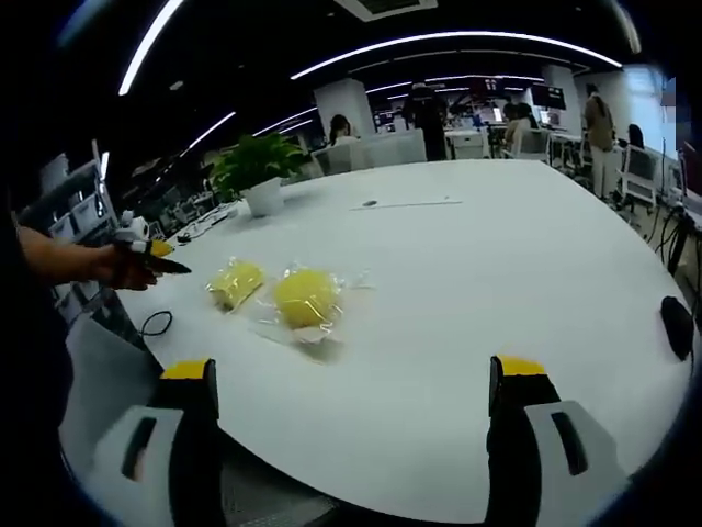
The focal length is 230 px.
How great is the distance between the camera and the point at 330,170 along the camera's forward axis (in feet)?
5.630

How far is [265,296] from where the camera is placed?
362 millimetres

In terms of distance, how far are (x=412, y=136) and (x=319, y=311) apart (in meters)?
1.106

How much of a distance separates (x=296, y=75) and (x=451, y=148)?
2966mm

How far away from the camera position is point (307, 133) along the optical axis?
496.1 cm

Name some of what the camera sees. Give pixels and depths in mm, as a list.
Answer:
- plant [255, 170]: 737 mm
- white table [461, 329]: 217 mm

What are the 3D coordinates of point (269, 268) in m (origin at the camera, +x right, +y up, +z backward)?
(-0.171, -0.016, -0.449)

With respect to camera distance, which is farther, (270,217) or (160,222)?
(160,222)

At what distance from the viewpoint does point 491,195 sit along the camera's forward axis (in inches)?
19.61

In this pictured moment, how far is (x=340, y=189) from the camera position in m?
0.886

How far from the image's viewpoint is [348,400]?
0.600 ft

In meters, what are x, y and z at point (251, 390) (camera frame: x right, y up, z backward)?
(-0.112, -0.144, -0.209)

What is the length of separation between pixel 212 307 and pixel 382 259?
1.072ft

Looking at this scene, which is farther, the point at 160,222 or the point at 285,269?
the point at 160,222

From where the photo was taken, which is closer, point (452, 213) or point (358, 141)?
point (452, 213)

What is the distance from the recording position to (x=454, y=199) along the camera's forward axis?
52.7 centimetres

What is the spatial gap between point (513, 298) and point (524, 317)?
0.034m

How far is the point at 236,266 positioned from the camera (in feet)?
1.305
